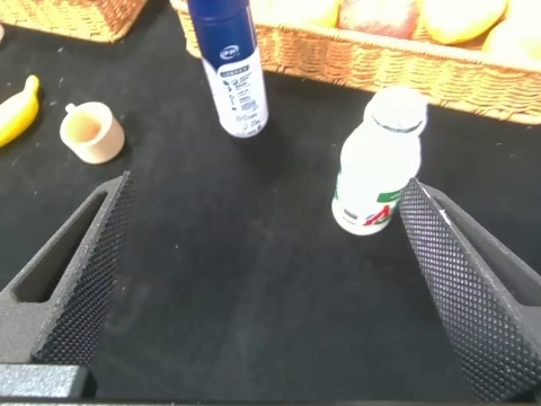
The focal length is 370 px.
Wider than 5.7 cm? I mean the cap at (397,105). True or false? False.
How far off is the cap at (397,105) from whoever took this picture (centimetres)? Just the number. 20.4
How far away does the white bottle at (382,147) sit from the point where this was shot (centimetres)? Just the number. 21.4
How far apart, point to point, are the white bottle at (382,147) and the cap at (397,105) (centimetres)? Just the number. 2.4
